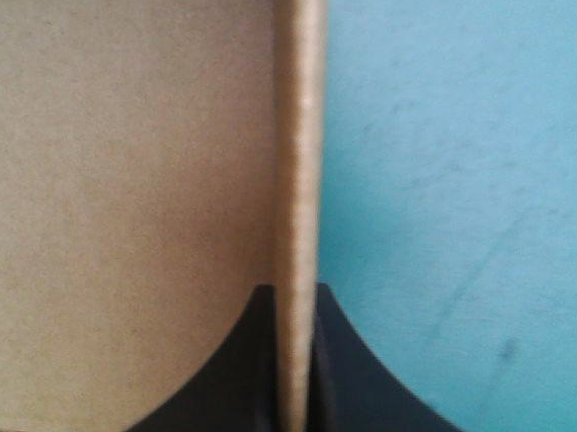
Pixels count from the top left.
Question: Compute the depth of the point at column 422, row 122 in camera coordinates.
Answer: 7.8 inches

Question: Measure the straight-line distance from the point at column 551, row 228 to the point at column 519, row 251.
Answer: 0.6 inches

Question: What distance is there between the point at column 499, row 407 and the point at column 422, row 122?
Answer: 4.9 inches

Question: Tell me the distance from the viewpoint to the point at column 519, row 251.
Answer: 8.0 inches

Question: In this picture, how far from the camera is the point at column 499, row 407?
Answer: 8.5 inches

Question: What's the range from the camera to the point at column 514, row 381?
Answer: 8.4 inches

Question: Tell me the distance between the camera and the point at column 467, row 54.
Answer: 7.6 inches

